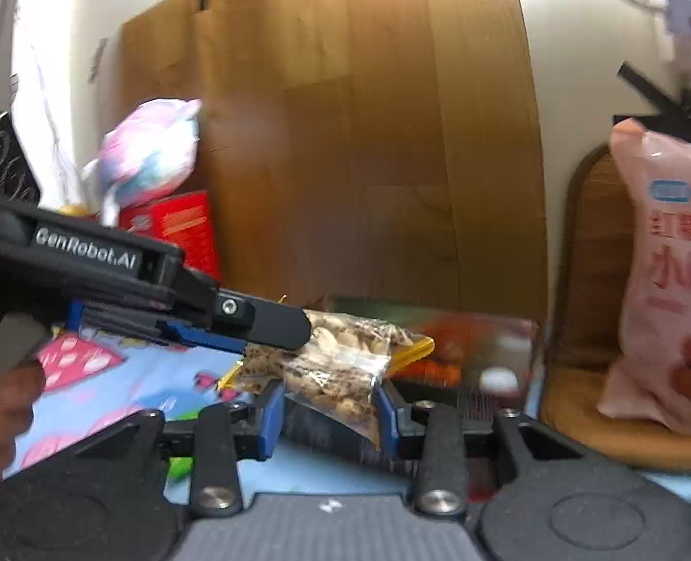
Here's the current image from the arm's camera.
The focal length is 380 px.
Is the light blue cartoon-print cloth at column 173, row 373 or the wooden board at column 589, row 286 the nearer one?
The wooden board.

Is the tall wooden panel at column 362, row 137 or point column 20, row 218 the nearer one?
Point column 20, row 218.

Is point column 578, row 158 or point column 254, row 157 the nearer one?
Point column 578, row 158.

